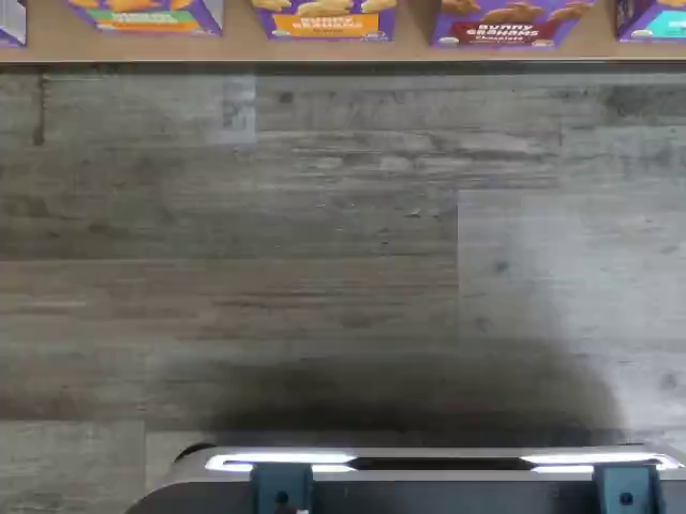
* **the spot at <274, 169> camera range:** 0.797 m
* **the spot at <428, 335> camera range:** 0.794 m
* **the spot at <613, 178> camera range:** 0.788 m
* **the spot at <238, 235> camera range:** 0.799 m
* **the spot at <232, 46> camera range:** 0.729 m
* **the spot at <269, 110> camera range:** 0.797 m
